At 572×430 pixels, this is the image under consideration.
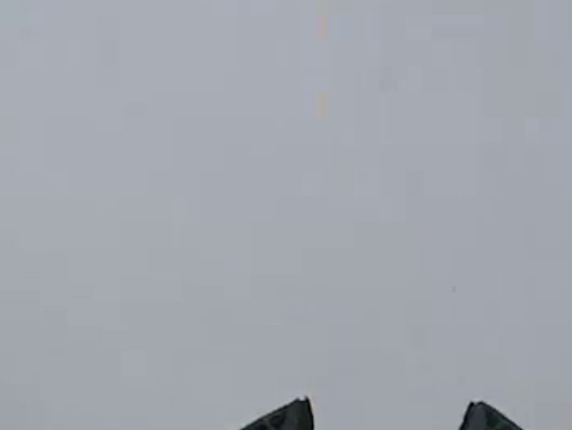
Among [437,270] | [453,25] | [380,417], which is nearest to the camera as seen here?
[453,25]

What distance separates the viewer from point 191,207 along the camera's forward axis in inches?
17.09

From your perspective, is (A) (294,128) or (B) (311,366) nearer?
(A) (294,128)

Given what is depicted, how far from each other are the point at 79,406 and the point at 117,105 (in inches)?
9.80

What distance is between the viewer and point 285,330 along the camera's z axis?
43.5cm

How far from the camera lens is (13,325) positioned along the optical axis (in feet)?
1.83

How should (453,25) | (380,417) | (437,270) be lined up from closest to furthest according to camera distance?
1. (453,25)
2. (437,270)
3. (380,417)

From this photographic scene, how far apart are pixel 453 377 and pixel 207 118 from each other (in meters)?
0.19

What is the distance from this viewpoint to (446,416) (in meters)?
0.40

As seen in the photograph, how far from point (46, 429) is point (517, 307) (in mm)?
408

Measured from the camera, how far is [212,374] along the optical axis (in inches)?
18.85

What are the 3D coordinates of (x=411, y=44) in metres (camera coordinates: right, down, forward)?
(0.057, -0.077, 0.331)

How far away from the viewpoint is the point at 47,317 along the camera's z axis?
537 millimetres

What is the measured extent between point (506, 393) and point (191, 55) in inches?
9.60

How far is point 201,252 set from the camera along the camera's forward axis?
0.44 meters

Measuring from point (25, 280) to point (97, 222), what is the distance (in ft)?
0.30

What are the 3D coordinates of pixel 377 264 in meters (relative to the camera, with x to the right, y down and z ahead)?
(0.048, 0.026, 0.384)

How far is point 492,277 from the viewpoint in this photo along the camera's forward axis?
0.35 metres

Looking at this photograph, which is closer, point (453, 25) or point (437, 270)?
point (453, 25)

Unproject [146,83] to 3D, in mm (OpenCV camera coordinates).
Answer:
(-75, -71, 417)

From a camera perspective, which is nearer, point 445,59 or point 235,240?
point 445,59

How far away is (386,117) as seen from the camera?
13.78 inches

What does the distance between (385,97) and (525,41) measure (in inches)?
2.79
